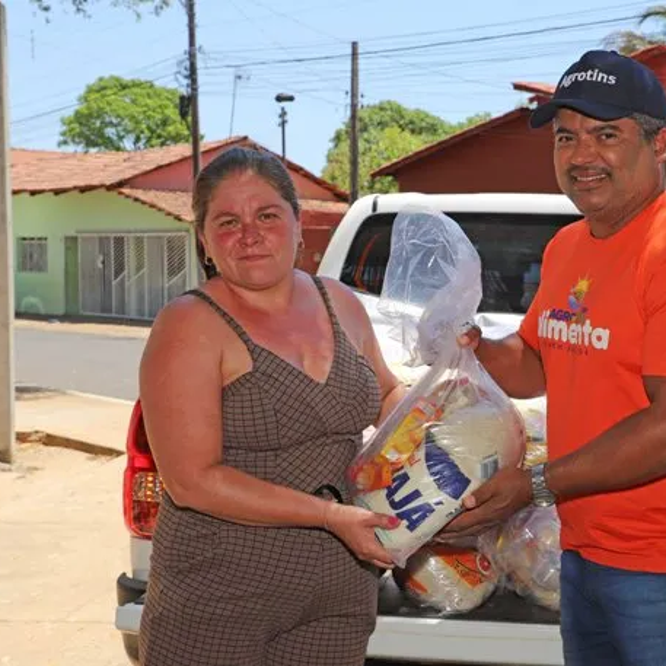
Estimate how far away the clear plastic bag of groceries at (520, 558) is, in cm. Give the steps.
Endpoints: (551, 505), (551, 610)
Physical size ≈ 27.9 cm
Apparent size = 610 − 505 = 105 px
Focal length ≈ 1080 px
Distance from the camera = focal length × physical size / apparent size = 1080 × 27.9 / 105 = 287.0 cm
